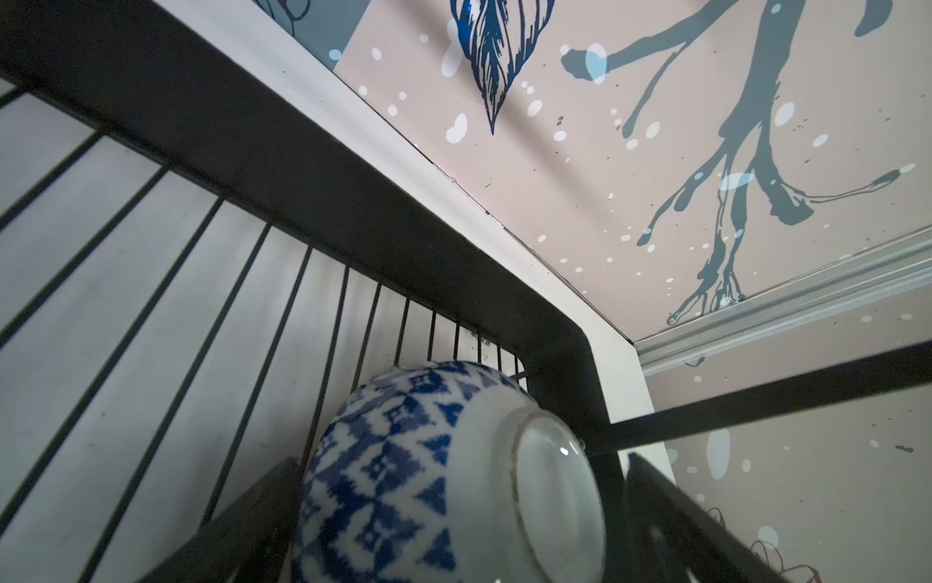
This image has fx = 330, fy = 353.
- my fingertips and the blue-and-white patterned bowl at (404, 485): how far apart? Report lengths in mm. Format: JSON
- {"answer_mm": 18}
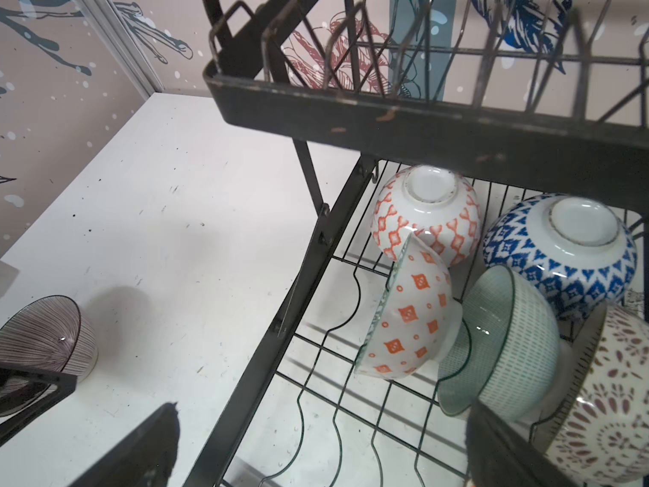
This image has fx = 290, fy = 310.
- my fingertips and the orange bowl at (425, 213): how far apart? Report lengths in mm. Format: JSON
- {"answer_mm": 210}
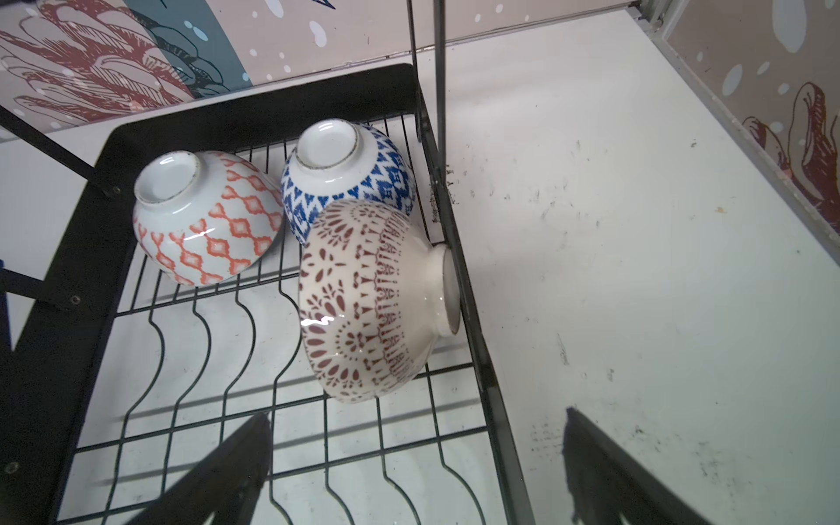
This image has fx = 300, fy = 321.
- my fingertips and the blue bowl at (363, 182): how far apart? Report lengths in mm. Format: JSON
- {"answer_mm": 160}
